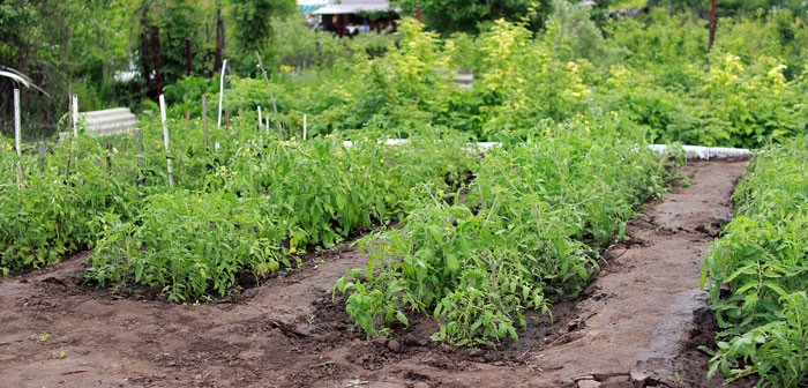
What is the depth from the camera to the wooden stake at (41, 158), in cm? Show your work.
Opposite edges: (41, 141), (42, 172)
Physical span across the line of sight ≈ 24.9 cm
Span in pixels = √((42 - 41)² + (172 - 141)²) = 31 px
Focal length ≈ 980 px
Depth = focal length · physical span / span in pixels = 980 · 24.9 / 31 = 787.2 cm
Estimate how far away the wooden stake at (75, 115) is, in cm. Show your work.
Opposite edges: (75, 94), (74, 137)
Physical span across the line of sight ≈ 35.7 cm
Span in pixels = √((75 - 74)² + (137 - 94)²) = 43 px
Depth = focal length · physical span / span in pixels = 980 · 35.7 / 43 = 813.6 cm
